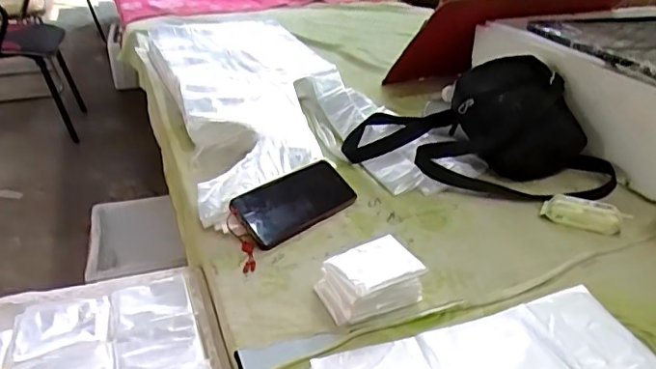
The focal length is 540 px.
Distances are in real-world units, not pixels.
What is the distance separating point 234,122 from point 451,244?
39.4cm

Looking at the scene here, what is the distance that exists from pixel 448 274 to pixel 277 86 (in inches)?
21.22

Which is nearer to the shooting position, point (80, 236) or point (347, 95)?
point (347, 95)

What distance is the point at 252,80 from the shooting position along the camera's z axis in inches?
41.63

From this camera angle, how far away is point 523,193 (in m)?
0.749

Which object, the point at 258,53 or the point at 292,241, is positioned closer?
the point at 292,241

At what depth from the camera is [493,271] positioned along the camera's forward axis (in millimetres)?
606

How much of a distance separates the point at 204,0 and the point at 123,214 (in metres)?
0.762

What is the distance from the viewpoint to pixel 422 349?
505 mm

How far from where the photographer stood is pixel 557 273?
597 millimetres

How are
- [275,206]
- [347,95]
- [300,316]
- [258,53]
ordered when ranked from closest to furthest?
[300,316] → [275,206] → [347,95] → [258,53]

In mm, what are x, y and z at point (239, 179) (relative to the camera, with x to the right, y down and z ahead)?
(-115, -7, 705)

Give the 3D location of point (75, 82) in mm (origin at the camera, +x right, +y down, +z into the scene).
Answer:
(-1215, -490, 2604)

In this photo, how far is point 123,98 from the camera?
2648 millimetres

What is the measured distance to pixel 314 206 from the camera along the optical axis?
0.698 m

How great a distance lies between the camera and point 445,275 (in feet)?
1.952

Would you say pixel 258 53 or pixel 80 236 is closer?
pixel 258 53

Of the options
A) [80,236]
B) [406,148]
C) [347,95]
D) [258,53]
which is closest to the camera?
[406,148]

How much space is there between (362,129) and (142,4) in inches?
45.75

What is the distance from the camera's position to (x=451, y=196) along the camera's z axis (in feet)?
2.423

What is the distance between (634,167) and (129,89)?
238.7 cm

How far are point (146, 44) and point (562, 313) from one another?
119.8 cm

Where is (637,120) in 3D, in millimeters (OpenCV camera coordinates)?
(405, -84, 709)
